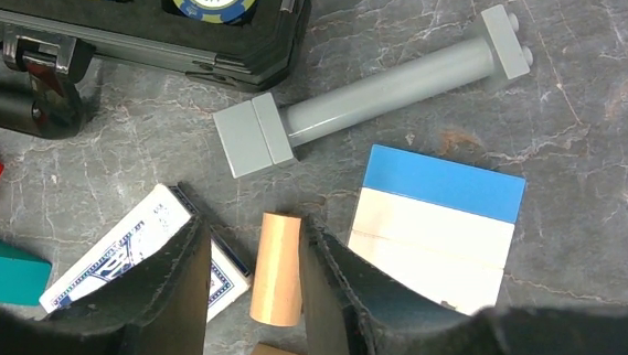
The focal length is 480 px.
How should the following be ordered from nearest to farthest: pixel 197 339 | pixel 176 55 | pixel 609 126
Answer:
pixel 197 339
pixel 176 55
pixel 609 126

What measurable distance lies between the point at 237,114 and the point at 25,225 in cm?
14.1

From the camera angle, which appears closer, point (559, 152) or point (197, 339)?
point (197, 339)

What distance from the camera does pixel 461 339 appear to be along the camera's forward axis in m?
0.041

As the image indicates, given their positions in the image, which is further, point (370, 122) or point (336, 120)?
point (370, 122)

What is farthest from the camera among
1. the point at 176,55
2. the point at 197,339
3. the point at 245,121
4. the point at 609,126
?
the point at 609,126

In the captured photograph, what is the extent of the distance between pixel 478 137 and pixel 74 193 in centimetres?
21.0

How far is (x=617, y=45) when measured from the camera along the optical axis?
236 mm

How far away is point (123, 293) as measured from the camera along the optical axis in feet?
0.267

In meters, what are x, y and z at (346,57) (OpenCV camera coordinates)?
(0.015, -0.060, 0.241)

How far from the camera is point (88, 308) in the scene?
0.073m

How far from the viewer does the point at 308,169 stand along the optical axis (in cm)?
24.0

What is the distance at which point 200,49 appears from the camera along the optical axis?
187mm

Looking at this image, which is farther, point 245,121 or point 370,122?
point 370,122

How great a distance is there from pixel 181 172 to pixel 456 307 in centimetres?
14.4

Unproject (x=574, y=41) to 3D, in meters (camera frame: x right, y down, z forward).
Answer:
(0.121, -0.064, 0.236)

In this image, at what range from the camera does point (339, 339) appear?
0.079 m

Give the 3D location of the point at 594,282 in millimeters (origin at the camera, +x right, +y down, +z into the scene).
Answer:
(126, 48, 233)

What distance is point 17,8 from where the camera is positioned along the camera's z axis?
0.190m

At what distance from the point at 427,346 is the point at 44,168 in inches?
10.19

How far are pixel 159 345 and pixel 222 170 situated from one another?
174 millimetres

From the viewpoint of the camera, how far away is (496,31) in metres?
0.207
